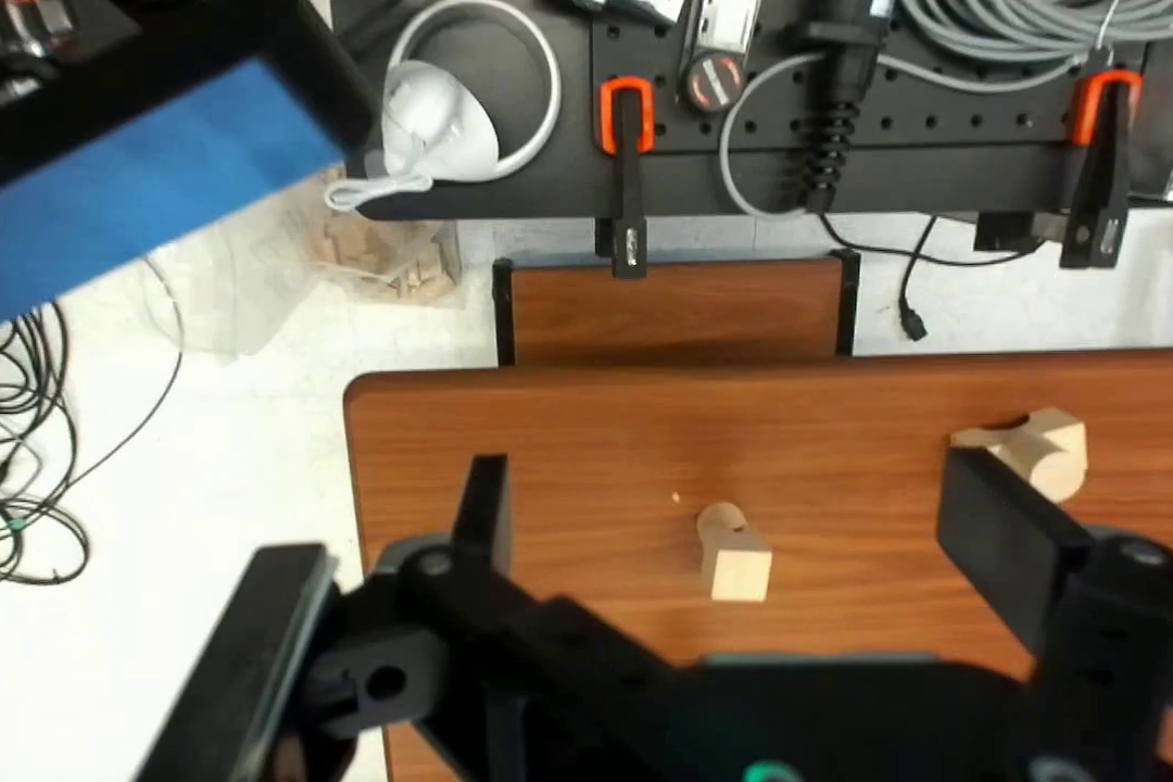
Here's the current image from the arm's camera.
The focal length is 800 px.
The longest side of the notched block at (741,575) is approximately 60 millimetres.
The estimated width of the notched block at (741,575) is 40 millimetres.
Measured point to point, the notched block at (741,575) and the short cylinder at (720,516) are 42 millimetres apart.
The short cylinder at (720,516) sits 477 millimetres from the camera.
